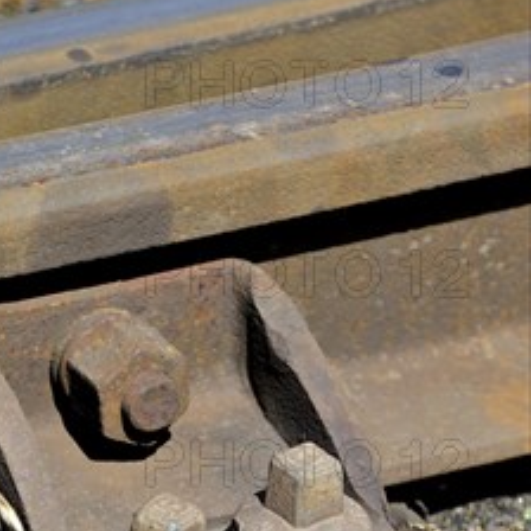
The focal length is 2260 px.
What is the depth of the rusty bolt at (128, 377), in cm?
317.8
